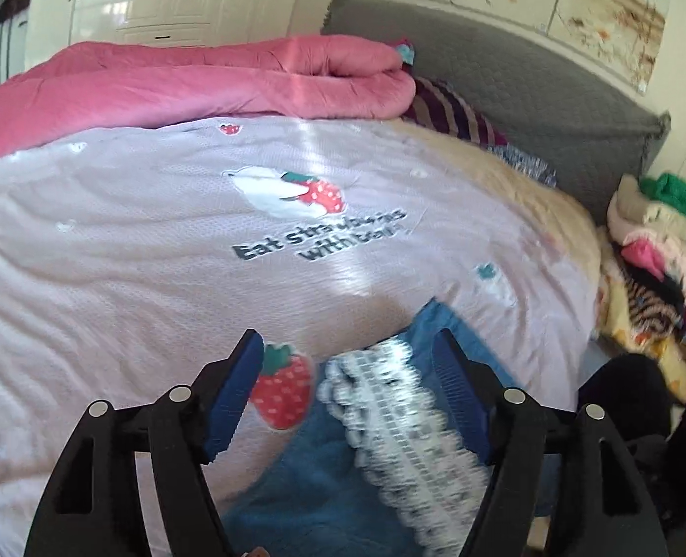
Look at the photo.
Operator: At what distance from the camera does point (235, 280) appear?
Robot: Around 10.8 in
Operator: distance from camera to point (346, 260)?
Robot: Around 13.1 in
Operator: Which is further into the scene, point (339, 376) or point (238, 110)?
Robot: Point (238, 110)
Operator: How far does point (519, 245) lie from the point of view of this shot?
Robot: Around 18.6 in
Operator: Which of these two is further from the camera: point (366, 11), point (593, 185)?
Robot: Point (366, 11)
Operator: Checking: how far is point (235, 280) from point (339, 376)?
Robot: Around 5.6 in
Operator: I'd like to know the distance between point (366, 11) and point (519, 245).
Robot: Around 73.4 in
Operator: How far is it from point (593, 185) over to point (238, 110)?
Robot: Around 53.1 in
